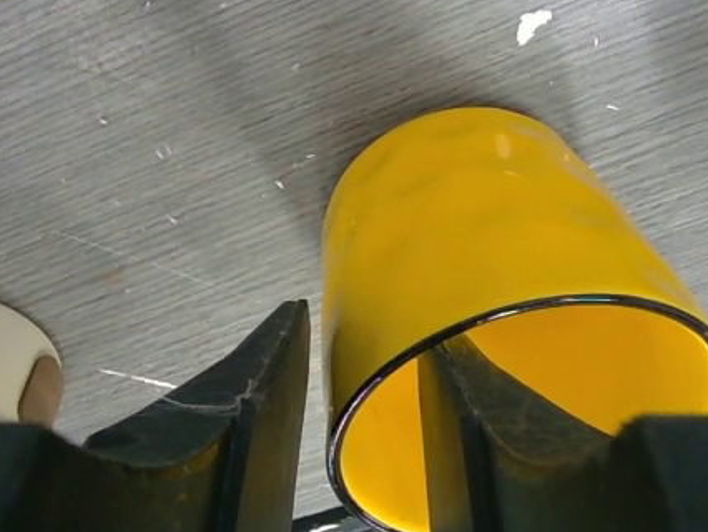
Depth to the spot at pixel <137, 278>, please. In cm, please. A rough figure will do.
~21 cm.
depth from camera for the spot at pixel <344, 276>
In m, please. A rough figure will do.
~0.15 m.
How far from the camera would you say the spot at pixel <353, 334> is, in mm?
~133 mm.
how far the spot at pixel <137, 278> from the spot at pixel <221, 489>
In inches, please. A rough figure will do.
~6 in.
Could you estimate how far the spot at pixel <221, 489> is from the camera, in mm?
~67 mm.
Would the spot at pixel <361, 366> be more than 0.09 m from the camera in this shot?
Yes.
